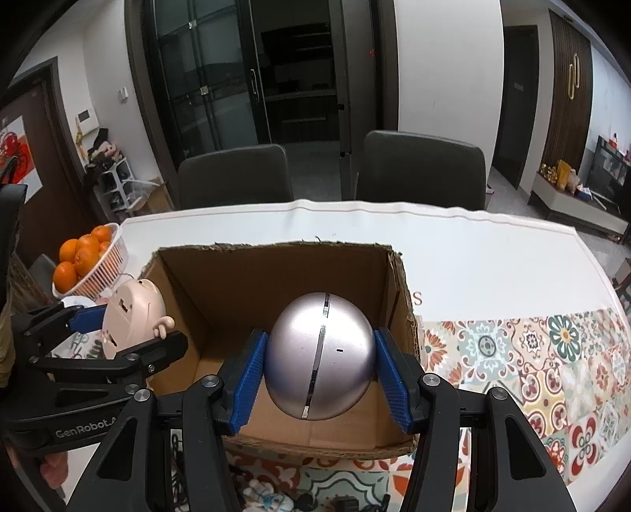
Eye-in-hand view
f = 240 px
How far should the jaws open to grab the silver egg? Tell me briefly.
4.7 centimetres or so.

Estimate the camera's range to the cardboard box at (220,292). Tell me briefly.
Its depth is about 24.4 centimetres.

